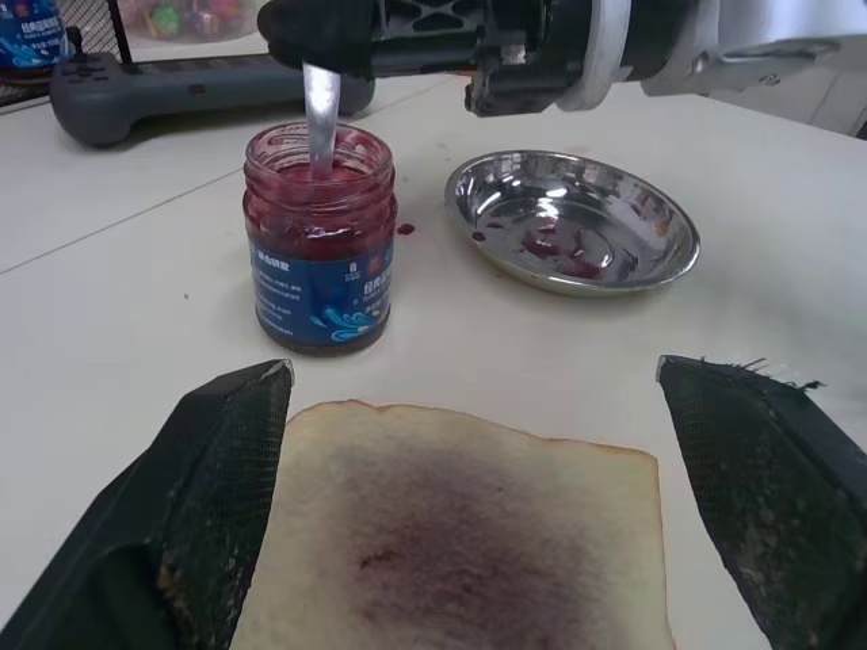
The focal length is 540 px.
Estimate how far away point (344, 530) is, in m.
0.159
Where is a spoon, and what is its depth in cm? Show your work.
Location: (319, 113)
Edges: (322, 69), (322, 172)
Size in pixels = 172 − 69 = 103 px
Actual size ≈ 3.4 cm
Depth = focal length × actual size ÷ size in pixels = 540 × 3.4 ÷ 103 = 17.8 cm
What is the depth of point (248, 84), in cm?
36.5
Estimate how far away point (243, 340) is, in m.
0.229
